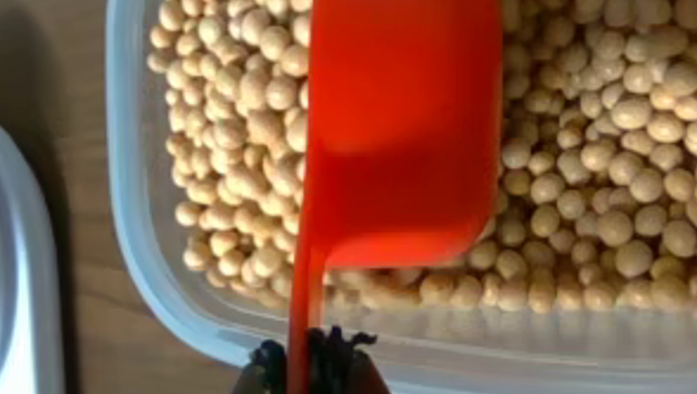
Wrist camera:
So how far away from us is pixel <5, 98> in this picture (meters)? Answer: 0.362
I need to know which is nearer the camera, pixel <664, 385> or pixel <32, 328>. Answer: pixel <664, 385>
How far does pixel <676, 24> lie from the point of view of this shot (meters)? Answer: 0.142
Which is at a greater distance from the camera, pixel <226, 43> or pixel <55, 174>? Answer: pixel <55, 174>
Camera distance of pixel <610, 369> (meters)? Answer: 0.132
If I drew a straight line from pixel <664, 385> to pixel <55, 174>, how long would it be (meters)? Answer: 0.282
